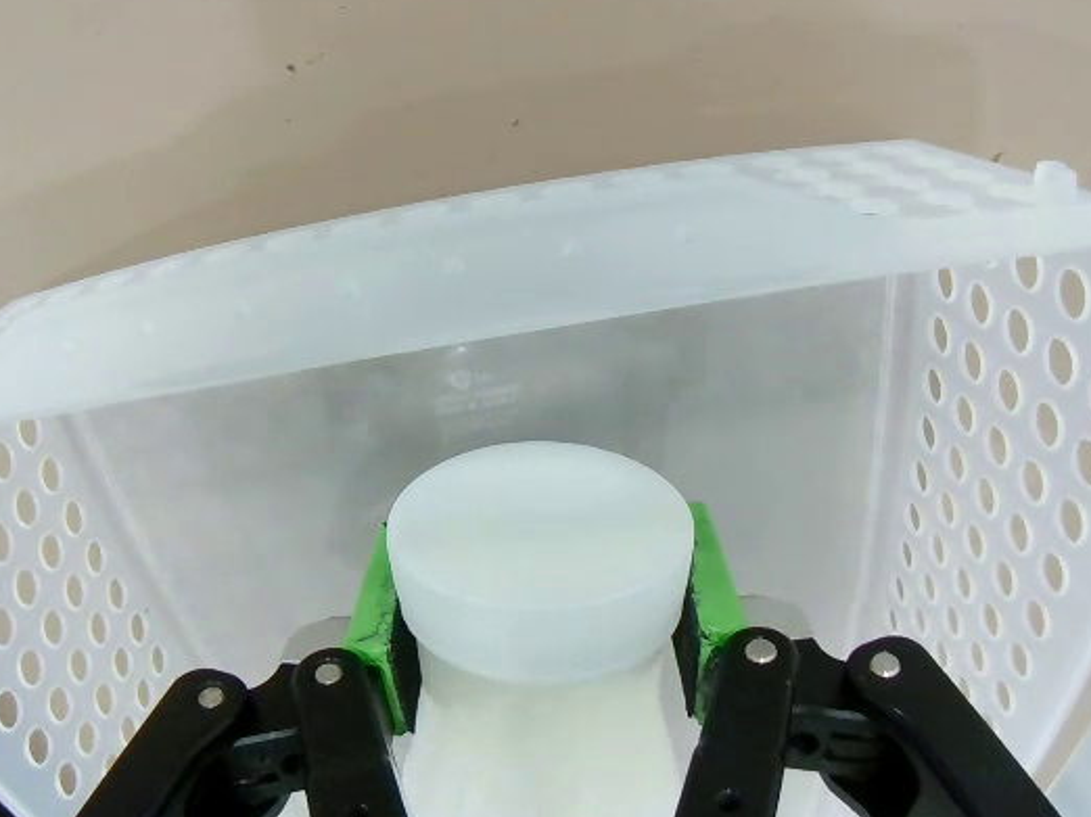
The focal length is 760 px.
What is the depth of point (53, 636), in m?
0.13
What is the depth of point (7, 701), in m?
0.11
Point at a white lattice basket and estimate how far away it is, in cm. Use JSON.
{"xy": [138, 479], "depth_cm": 15.9}
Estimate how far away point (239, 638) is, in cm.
18.6
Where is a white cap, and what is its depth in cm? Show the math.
Pixel: (542, 556)
Edges: (391, 563), (688, 563)
Span in pixels = 688 - 391 = 297 px
True span ≈ 4.8 cm
Depth = focal length × true span / span in pixels = 760 × 4.8 / 297 = 12.3 cm
